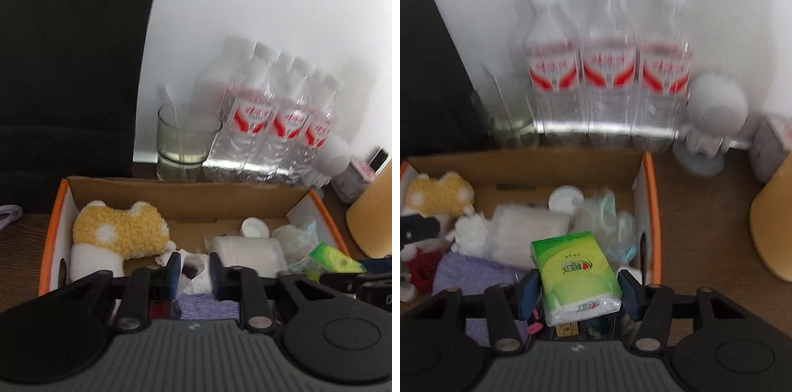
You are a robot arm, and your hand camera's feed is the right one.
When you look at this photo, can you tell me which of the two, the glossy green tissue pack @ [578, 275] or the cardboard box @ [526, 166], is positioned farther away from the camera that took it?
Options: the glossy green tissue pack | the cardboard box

the cardboard box

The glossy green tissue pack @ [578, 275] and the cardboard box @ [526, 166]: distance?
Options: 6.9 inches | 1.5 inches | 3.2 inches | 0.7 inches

6.9 inches

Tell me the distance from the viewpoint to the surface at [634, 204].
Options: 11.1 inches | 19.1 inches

11.1 inches

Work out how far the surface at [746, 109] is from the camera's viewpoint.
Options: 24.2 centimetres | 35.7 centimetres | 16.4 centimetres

24.2 centimetres

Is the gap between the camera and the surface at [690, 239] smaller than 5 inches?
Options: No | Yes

No

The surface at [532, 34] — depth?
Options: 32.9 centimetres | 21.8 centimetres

21.8 centimetres

